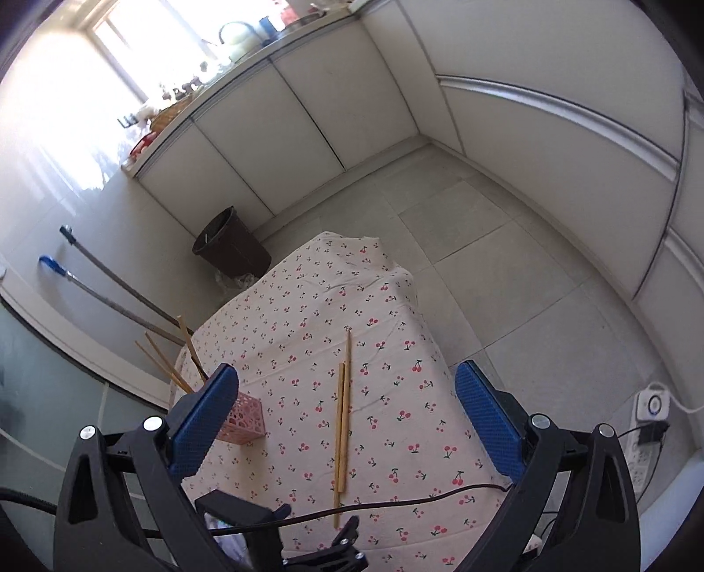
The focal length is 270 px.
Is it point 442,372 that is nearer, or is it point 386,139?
point 442,372

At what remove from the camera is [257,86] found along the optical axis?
809 millimetres

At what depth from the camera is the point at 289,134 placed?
994mm

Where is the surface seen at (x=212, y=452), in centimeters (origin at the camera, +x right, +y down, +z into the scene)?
(-25.6, 30.8, 40.3)

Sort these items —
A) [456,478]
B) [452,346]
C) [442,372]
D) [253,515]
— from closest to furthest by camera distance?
1. [253,515]
2. [456,478]
3. [442,372]
4. [452,346]

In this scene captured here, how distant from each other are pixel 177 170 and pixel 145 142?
0.886 ft

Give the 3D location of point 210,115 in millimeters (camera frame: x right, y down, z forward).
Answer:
(-561, -724, 841)

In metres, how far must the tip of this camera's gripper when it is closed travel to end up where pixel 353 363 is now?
0.264

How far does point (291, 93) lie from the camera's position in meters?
0.864

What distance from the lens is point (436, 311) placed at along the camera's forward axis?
2.171 feet

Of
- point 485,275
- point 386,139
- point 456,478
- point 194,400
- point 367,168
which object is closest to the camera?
point 194,400

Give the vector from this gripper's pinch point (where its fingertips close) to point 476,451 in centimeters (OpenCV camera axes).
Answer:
(14.2, 14.0, 10.8)

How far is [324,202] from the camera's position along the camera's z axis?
1.278 meters

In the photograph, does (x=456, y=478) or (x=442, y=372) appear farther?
(x=442, y=372)

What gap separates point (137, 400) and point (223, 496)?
556 millimetres

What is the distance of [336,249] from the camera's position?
1.844ft

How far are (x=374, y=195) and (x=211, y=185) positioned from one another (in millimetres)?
740

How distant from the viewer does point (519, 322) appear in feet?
1.731

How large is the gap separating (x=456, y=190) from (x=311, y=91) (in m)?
0.701

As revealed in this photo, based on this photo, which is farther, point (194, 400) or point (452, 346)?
point (452, 346)

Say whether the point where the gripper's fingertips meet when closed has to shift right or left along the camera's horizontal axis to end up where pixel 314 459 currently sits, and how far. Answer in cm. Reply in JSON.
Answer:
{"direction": "left", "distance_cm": 4.5}

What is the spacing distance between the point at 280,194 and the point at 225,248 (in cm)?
37.9

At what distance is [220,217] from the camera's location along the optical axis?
113.1 centimetres

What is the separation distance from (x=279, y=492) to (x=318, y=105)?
1.231 m

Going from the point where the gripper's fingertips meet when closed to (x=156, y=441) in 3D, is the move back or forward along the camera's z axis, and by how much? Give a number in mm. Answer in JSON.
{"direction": "back", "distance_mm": 75}

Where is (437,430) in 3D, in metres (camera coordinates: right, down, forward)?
(0.104, 0.160, 0.270)

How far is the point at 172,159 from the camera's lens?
3.008 feet
